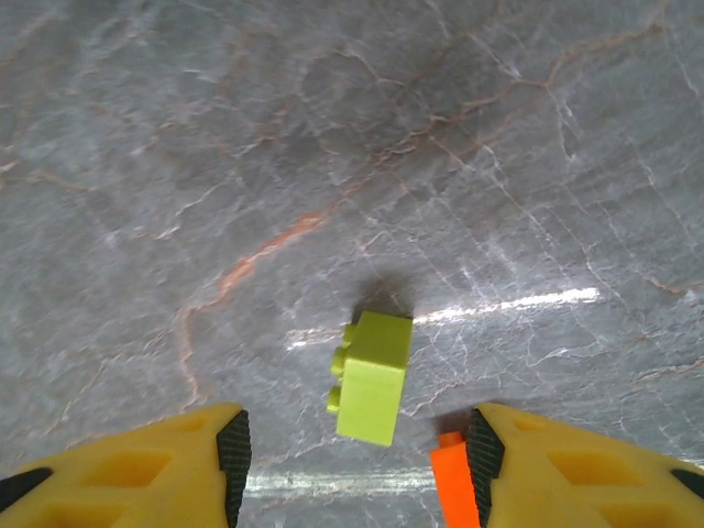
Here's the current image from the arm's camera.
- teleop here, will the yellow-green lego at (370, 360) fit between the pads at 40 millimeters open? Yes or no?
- yes
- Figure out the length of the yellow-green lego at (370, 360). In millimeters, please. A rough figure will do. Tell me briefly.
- Best guess, 43 millimeters.
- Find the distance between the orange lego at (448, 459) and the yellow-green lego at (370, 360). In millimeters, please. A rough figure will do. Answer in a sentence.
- It's about 59 millimeters.
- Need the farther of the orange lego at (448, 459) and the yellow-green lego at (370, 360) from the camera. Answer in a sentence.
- That's the orange lego.
